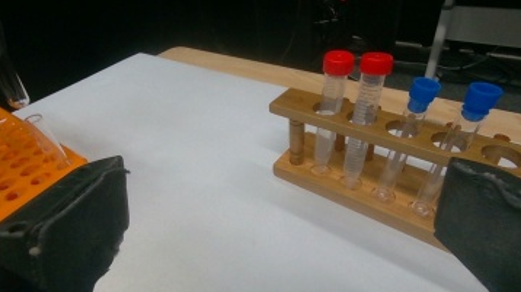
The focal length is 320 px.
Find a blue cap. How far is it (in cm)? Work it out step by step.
Location: (425, 89)
Edges: (415, 113), (429, 79)
Span in pixels = sqrt((429 - 415)^2 + (113 - 79)^2) = 37 px
Real span: about 2.3 cm
Distance from the camera = focal length * real span / span in pixels = 320 * 2.3 / 37 = 19.9 cm
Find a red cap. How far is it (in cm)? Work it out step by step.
Location: (338, 58)
Edges: (323, 62), (352, 62)
Span in pixels = 352 - 323 = 29 px
Real span: about 2.0 cm
Distance from the camera = focal length * real span / span in pixels = 320 * 2.0 / 29 = 22.1 cm
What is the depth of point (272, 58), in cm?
166.8
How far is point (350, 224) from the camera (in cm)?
26.7
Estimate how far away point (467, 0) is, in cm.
152.5
